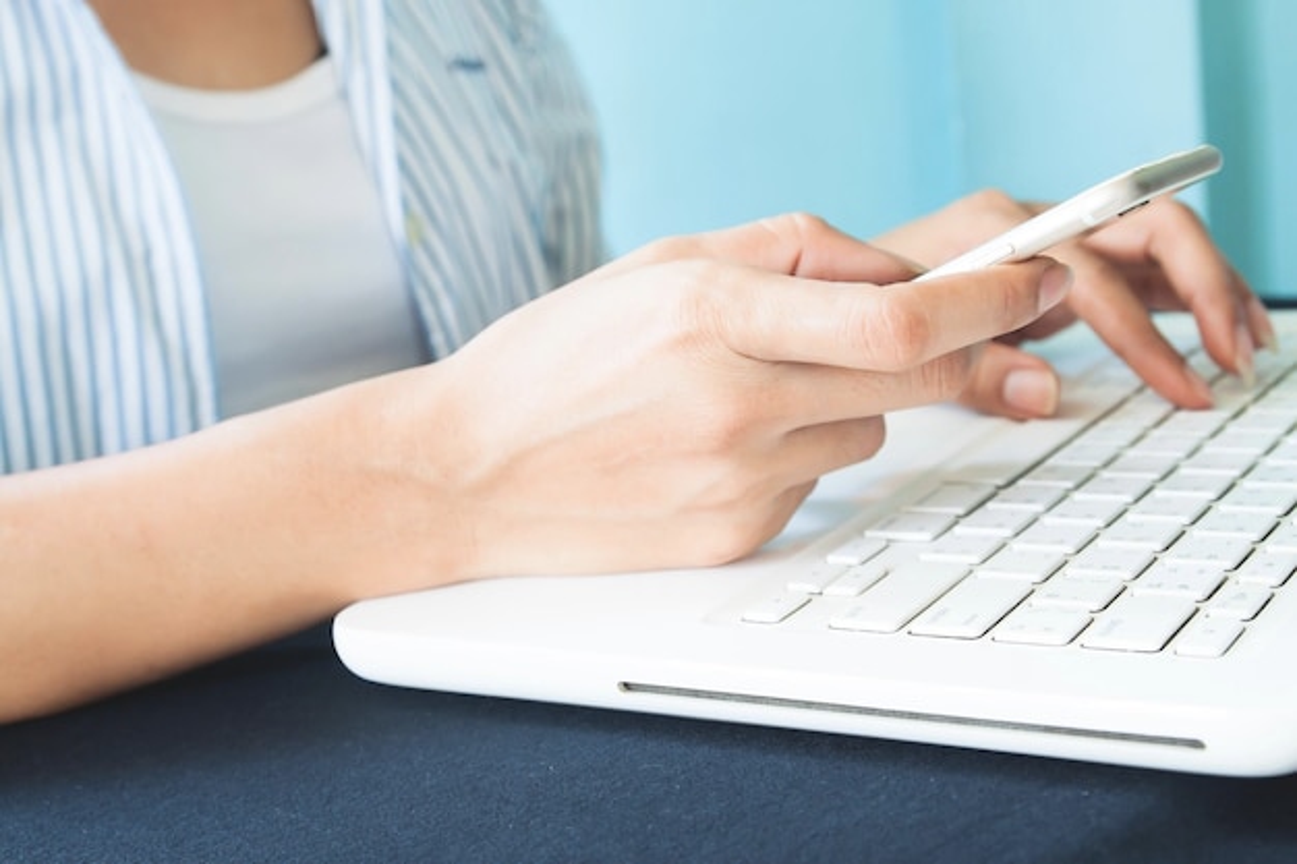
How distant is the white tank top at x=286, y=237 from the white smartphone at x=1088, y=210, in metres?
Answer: 0.45 metres
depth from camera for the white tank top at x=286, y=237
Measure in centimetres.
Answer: 99 centimetres
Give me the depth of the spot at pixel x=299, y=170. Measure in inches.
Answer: 40 inches
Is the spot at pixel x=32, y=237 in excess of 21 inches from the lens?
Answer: yep
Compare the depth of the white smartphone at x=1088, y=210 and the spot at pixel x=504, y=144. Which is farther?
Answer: the spot at pixel x=504, y=144
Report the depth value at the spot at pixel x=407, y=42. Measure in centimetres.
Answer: 105 centimetres
